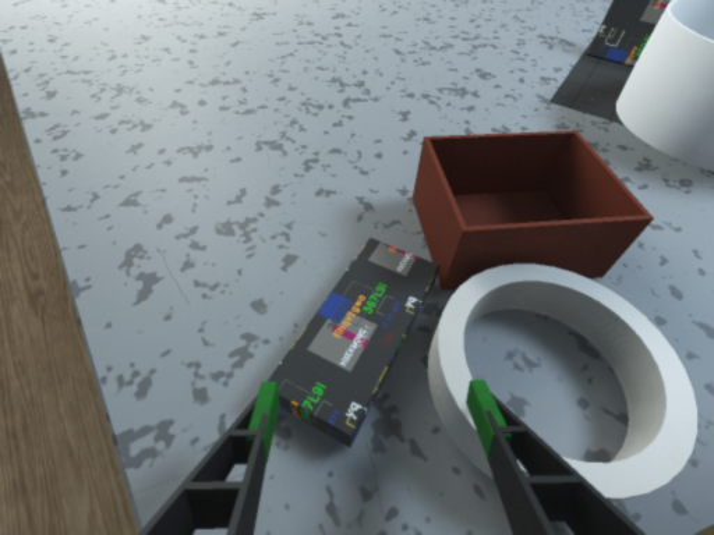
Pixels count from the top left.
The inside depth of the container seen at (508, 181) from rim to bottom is 0.042 m.
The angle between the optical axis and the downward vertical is 39 deg.
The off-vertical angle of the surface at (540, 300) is 0 deg.
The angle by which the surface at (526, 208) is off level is 0 deg.
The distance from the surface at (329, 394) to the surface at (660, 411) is 0.123 m.
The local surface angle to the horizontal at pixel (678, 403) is 0 deg.
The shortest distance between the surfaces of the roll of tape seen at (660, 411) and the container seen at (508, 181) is 0.005 m.
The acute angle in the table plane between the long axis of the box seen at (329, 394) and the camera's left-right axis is 62 deg.
